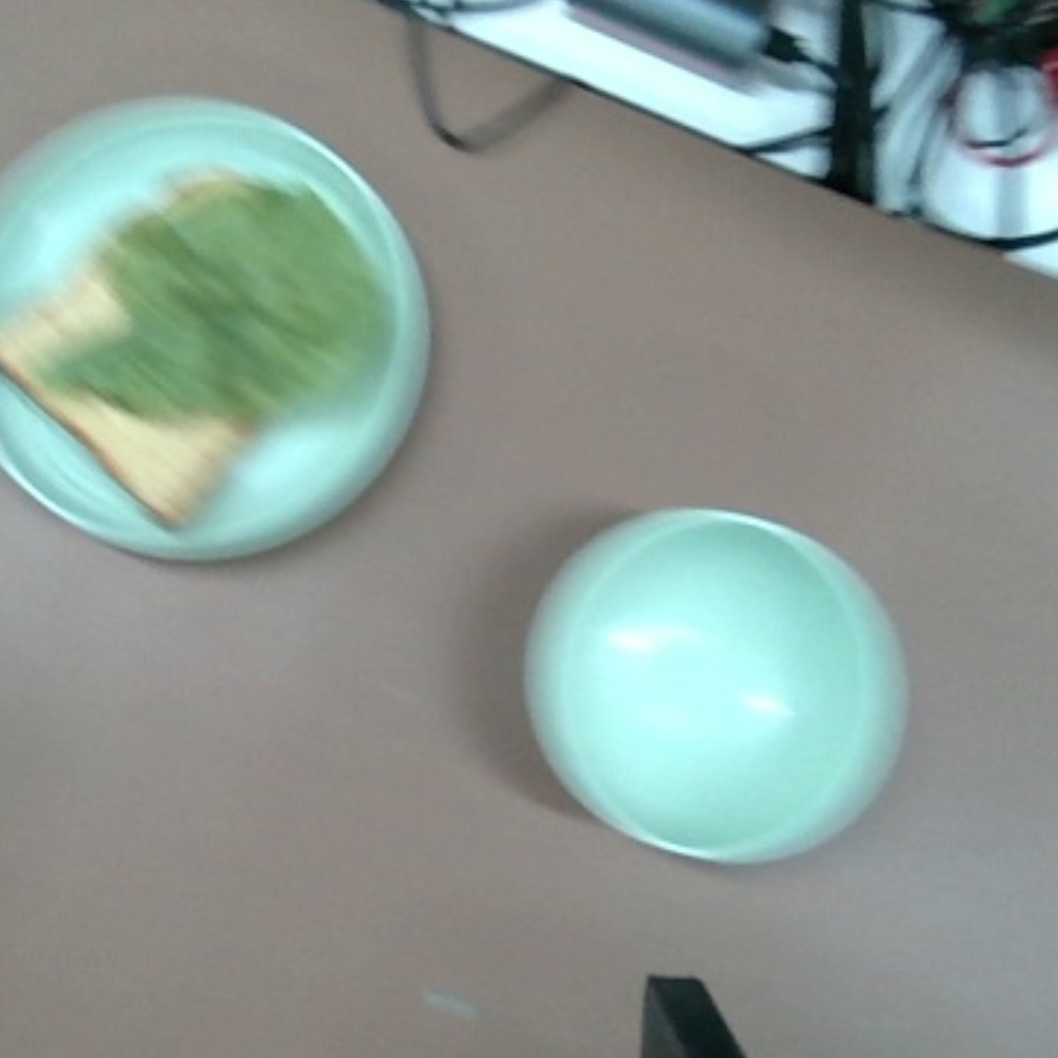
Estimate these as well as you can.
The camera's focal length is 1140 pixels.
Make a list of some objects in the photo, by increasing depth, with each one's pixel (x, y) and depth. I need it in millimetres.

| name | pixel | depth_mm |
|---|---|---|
| mint green bowl | [710, 687] | 482 |
| green lettuce leaf | [253, 300] | 487 |

